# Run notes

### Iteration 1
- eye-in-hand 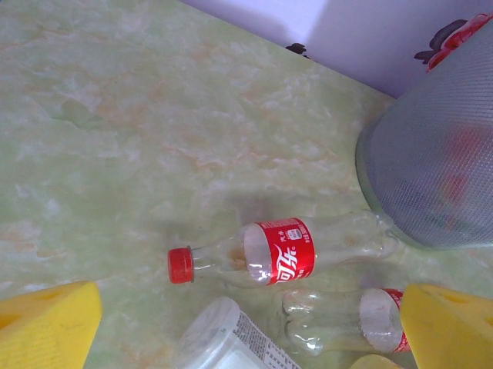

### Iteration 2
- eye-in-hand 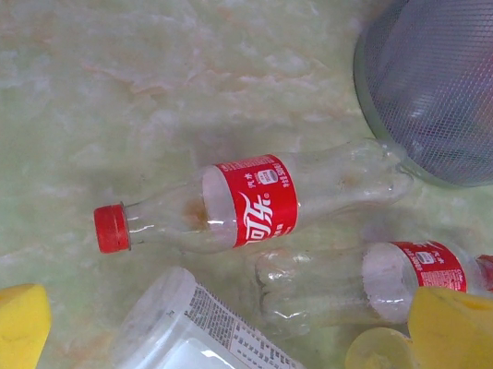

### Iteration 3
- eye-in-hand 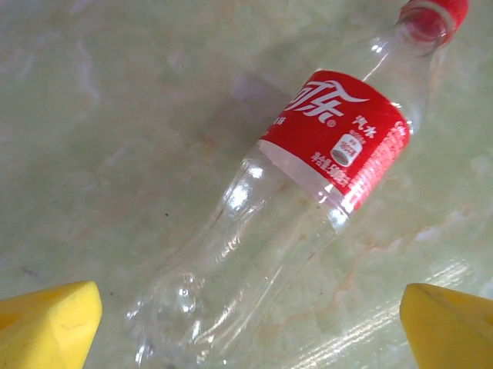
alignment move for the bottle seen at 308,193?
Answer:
Right by 2.6 centimetres; up by 0.1 centimetres
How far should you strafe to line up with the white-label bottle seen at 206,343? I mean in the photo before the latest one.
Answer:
Left by 1.2 centimetres
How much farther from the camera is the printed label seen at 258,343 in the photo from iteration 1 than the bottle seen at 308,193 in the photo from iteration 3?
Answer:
10.2 centimetres
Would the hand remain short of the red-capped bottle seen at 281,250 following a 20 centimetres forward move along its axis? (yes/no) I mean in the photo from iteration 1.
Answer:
No
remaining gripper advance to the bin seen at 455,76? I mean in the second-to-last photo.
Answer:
19.7 centimetres
